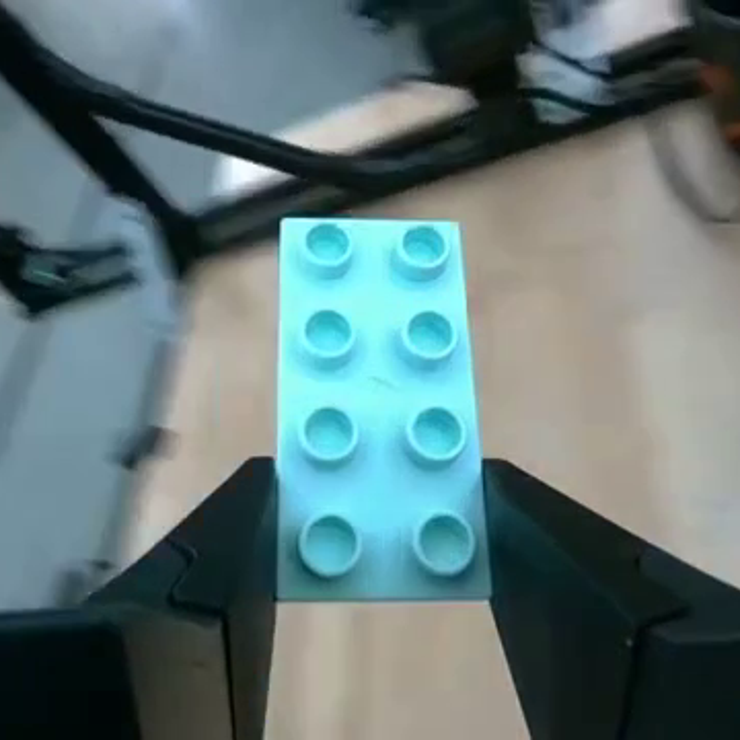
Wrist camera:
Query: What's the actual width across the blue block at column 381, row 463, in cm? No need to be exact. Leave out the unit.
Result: 3
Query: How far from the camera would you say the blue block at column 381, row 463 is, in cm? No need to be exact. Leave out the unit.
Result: 10
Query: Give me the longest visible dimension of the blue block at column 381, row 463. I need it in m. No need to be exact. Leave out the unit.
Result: 0.06
